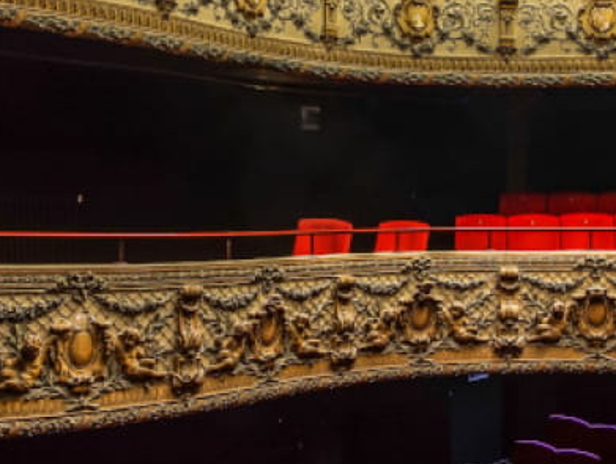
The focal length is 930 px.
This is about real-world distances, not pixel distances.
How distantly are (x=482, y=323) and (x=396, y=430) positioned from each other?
4.05m

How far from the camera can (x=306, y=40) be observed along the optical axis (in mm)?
9699

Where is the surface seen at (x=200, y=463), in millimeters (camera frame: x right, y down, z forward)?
(-1235, 2654, 10934)

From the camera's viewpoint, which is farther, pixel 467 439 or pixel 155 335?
pixel 467 439

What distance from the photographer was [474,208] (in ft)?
44.8

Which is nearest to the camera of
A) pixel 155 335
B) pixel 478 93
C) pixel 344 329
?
pixel 155 335

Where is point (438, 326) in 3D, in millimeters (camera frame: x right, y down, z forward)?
(1346, 962, 9683)

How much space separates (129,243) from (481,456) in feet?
22.6

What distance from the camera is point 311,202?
1203cm

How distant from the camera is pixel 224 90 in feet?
35.3

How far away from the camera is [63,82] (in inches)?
371

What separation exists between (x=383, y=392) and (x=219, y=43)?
20.6 feet

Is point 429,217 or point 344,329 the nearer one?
point 344,329

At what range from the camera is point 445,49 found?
10.9m

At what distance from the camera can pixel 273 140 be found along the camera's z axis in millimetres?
11549

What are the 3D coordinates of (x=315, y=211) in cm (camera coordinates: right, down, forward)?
(10, -28, 1210)

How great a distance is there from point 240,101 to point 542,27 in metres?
3.75

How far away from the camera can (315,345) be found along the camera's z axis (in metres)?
8.70

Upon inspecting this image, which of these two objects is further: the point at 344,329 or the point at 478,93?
the point at 478,93

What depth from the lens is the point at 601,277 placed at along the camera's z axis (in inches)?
385

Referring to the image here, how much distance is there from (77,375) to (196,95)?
14.8 feet

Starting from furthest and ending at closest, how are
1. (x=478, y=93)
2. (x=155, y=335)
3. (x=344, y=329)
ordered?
(x=478, y=93) → (x=344, y=329) → (x=155, y=335)

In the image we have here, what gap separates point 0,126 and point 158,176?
76.6 inches
